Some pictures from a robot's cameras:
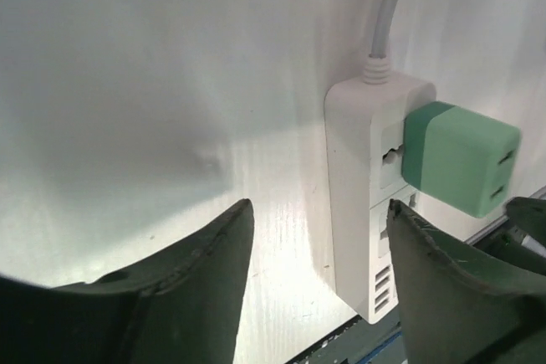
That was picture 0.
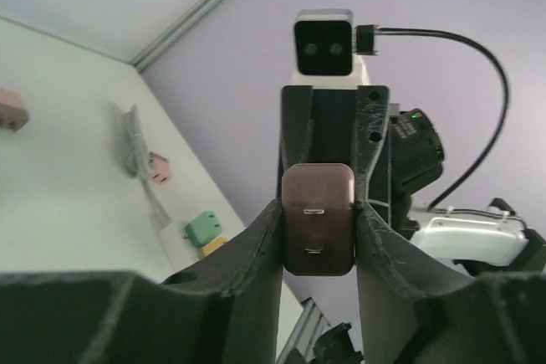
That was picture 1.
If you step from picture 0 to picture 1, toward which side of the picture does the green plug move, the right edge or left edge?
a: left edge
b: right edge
a
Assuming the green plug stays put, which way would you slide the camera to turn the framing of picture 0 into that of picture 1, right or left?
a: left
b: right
b
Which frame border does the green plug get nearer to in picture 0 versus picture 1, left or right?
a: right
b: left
a
